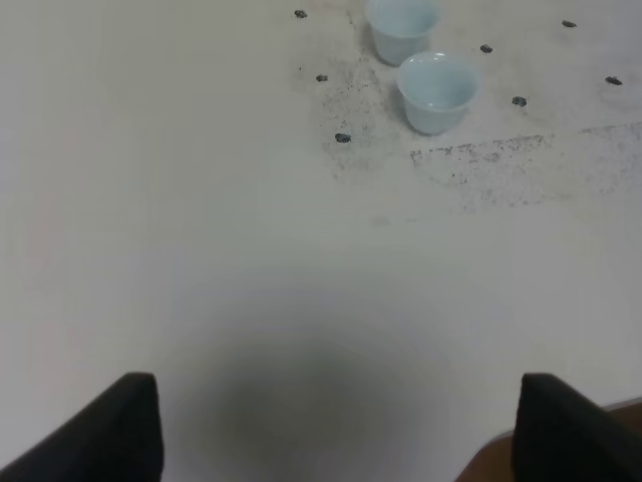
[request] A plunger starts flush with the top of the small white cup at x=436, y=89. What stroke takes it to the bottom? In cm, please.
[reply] 2.5 centimetres
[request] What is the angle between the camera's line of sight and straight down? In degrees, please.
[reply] 35 deg
